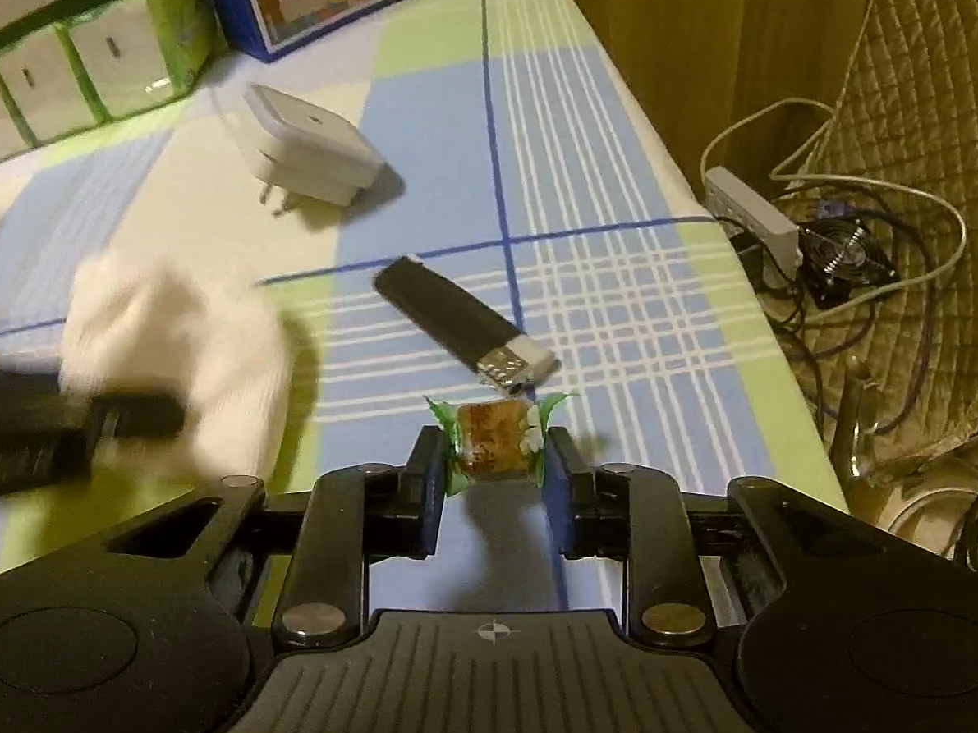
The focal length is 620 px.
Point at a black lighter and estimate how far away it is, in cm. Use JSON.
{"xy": [458, 325], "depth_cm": 22.4}
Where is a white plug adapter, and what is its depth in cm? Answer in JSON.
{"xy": [309, 145], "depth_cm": 25.1}
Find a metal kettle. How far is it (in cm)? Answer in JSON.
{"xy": [970, 532], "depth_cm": 24.0}
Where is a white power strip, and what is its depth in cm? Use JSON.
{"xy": [754, 212], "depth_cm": 60.2}
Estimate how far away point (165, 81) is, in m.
0.400
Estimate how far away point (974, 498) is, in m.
0.275
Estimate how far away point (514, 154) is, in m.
0.305
